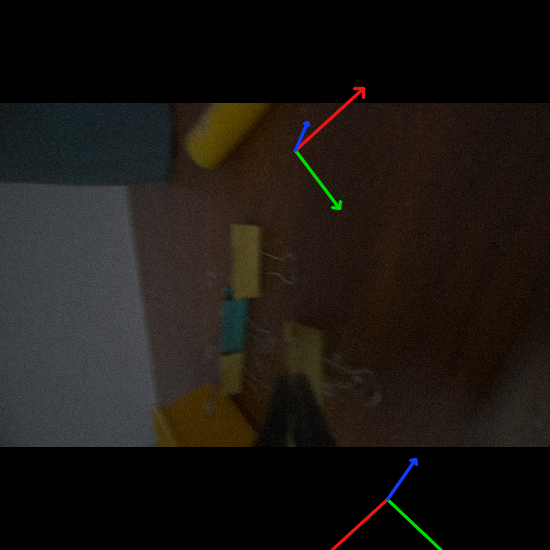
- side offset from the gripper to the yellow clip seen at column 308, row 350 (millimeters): right by 15
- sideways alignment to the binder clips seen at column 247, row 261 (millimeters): left by 27
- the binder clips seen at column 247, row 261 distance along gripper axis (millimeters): 68
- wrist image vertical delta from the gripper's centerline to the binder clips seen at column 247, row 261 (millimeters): up by 34
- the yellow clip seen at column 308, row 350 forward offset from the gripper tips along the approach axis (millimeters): 26
